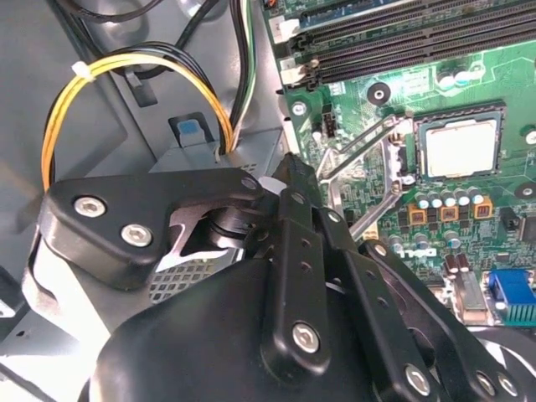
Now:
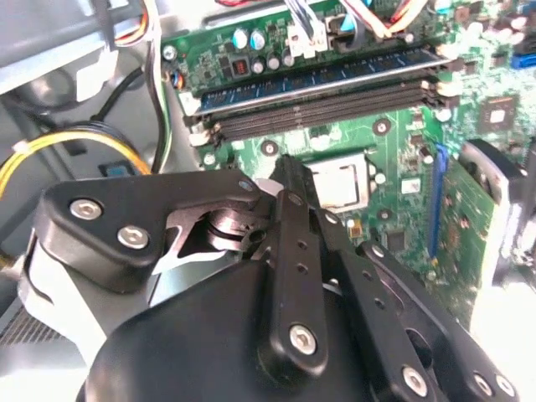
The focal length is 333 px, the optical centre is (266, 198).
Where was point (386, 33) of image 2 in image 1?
out of view
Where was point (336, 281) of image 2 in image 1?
on the gripper
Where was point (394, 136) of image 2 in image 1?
out of view
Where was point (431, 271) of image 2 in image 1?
out of view
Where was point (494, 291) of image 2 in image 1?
out of view
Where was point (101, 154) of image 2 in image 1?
[172, 104]
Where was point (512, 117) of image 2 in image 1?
out of view
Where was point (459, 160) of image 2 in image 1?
out of view
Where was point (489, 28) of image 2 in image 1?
out of view
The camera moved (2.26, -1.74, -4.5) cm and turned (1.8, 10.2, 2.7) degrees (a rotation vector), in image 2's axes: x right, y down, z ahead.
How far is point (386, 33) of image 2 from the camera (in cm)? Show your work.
Same point in image 1: out of view, so can't triangulate
Depth by eye ≈ 15.0 cm
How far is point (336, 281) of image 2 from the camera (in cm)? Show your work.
Same point in image 1: it moves with the camera, so can't triangulate
Depth by eye ≈ 9.8 cm
